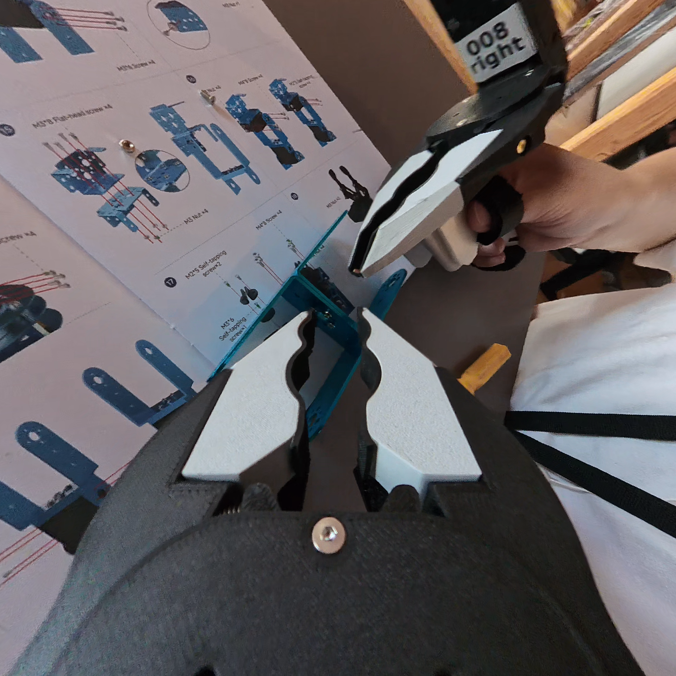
Which of point (x=357, y=371) and point (x=206, y=324) is at the greater distance from the camera?
Answer: point (x=357, y=371)
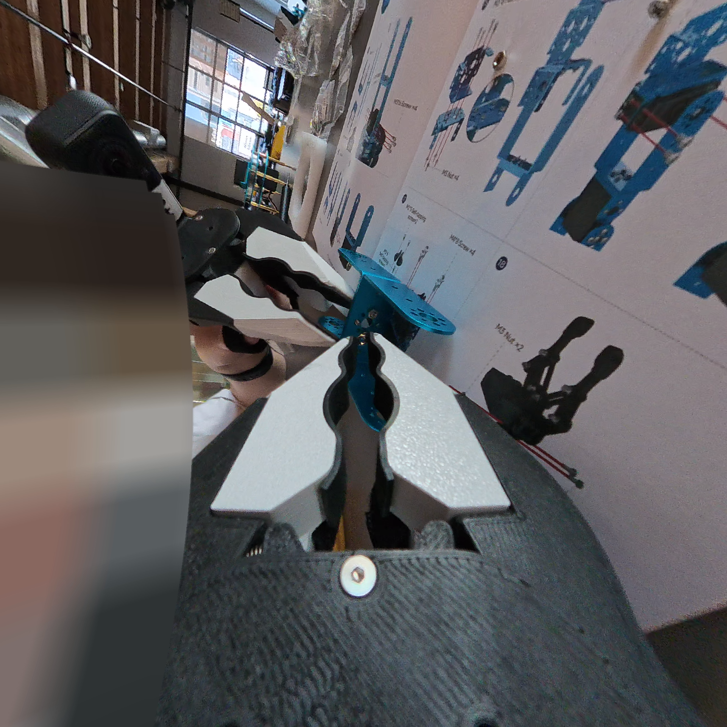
Which of point (x=305, y=307) and point (x=461, y=445) is at the greater distance from the camera?
Answer: point (x=305, y=307)
